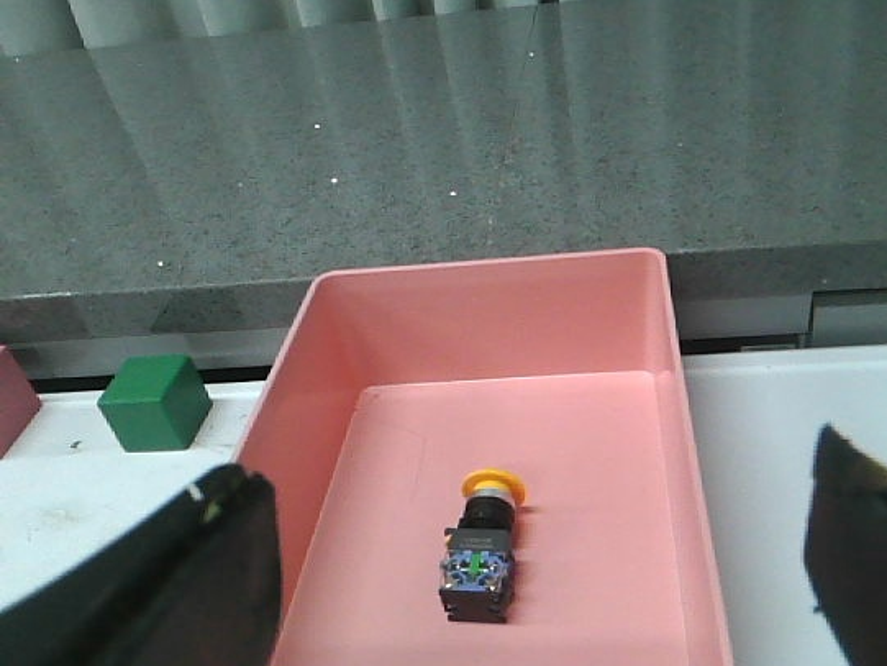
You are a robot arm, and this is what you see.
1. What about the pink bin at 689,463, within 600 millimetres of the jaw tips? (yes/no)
yes
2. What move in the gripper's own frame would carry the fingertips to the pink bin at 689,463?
75 millimetres to the right, 136 millimetres down, 230 millimetres forward
